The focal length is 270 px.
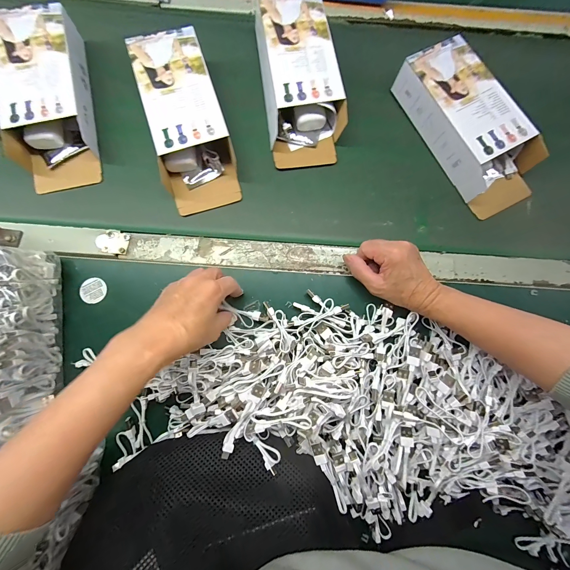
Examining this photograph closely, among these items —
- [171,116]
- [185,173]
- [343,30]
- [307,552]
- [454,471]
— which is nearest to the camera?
[307,552]

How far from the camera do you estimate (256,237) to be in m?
0.392

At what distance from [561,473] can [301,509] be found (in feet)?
0.954

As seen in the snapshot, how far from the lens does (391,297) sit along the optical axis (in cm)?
34.0

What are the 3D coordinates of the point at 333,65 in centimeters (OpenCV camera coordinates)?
(6.9, -31.2, 38.6)

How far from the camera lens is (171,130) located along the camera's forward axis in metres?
0.362

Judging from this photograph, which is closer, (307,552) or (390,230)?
(307,552)

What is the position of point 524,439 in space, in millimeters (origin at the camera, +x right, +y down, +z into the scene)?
(260, 168, 295)

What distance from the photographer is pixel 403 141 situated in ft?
1.414

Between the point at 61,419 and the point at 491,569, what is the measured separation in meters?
0.344

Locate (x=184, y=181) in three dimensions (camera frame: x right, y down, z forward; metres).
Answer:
(-0.149, -0.154, 0.402)

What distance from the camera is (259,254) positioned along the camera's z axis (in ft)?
1.270

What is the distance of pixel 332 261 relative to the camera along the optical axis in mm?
386

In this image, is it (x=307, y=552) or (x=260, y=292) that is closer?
(x=307, y=552)

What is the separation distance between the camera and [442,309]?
1.027 feet

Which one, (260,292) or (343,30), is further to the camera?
(343,30)

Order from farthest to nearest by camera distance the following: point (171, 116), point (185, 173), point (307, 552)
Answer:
point (185, 173) > point (171, 116) > point (307, 552)

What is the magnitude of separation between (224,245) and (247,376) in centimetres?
18.4

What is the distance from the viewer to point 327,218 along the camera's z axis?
1.319ft

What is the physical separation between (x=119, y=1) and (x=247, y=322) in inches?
22.87

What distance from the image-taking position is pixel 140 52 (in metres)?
0.379

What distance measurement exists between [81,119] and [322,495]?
56.6 centimetres

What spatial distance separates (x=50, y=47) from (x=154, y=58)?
0.461 feet
